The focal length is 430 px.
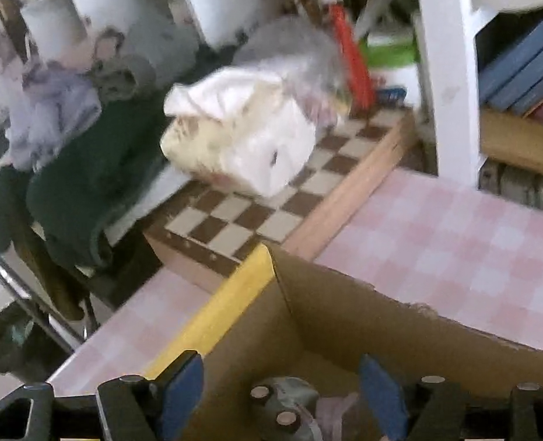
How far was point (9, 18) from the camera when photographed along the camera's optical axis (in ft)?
5.89

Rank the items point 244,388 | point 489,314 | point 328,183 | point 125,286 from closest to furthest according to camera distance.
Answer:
point 244,388 < point 489,314 < point 328,183 < point 125,286

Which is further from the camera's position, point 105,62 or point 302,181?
point 105,62

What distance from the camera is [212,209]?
0.41m

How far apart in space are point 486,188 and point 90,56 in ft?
1.95

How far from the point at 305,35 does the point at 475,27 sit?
0.718 feet

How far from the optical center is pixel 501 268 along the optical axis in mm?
326

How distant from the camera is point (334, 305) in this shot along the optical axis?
0.24m

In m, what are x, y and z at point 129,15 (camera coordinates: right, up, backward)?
(-0.330, 0.484, -0.903)

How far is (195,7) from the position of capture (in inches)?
23.83

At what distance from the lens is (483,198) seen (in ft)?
1.28

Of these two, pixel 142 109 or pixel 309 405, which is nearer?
pixel 309 405

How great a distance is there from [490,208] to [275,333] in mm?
246

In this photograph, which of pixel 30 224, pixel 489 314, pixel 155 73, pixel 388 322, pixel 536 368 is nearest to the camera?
pixel 536 368

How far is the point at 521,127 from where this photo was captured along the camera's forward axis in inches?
15.47

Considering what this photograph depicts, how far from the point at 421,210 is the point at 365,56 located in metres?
0.20

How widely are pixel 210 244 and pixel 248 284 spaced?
139 millimetres

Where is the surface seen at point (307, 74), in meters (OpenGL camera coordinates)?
(0.038, 0.161, -0.463)

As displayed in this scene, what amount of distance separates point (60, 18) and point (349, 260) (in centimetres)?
118.3

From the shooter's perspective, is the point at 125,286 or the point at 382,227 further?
the point at 125,286

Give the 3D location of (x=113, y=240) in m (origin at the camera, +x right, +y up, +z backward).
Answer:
(-0.171, -0.019, -0.450)

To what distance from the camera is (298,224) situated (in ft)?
1.19

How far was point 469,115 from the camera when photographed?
36.4 centimetres
